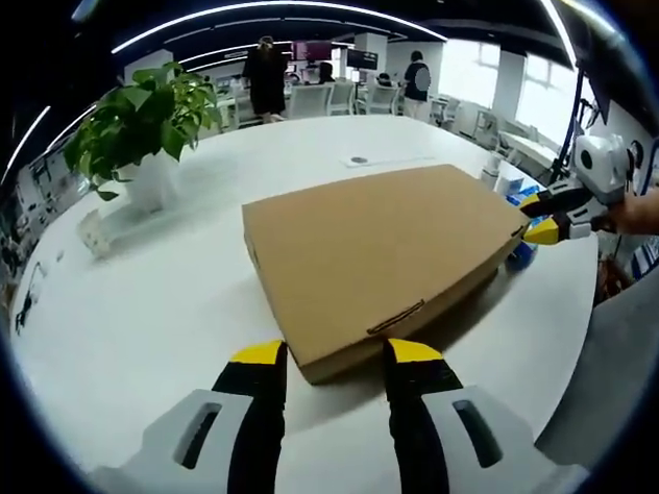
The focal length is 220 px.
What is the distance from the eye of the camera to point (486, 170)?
305 millimetres

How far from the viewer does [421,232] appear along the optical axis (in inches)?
6.41

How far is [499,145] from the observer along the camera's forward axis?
1665 millimetres

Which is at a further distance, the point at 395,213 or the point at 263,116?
the point at 263,116

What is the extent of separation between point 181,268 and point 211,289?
2.75 inches

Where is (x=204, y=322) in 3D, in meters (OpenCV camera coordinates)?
(-0.135, 0.082, 0.201)

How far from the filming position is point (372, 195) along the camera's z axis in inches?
7.73

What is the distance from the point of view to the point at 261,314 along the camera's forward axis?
213 millimetres

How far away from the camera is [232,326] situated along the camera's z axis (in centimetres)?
20.1

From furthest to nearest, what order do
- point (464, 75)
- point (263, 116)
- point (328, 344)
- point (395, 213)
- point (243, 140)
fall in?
point (464, 75) → point (263, 116) → point (243, 140) → point (395, 213) → point (328, 344)

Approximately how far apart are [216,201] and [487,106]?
5507 mm

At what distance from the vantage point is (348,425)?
13.6 cm

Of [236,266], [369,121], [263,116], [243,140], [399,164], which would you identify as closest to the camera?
[236,266]

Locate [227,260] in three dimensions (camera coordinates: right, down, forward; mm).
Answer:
(-134, 17, 268)

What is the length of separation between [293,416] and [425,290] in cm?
14.6

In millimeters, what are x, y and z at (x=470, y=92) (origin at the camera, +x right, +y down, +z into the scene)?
(3220, -3579, 3339)

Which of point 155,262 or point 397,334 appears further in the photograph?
point 155,262

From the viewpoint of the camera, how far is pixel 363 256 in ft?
0.47

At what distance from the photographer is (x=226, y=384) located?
6.5cm

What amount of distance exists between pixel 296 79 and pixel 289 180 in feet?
10.74

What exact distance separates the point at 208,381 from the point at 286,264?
0.14m

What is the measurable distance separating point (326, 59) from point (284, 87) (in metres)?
1.11
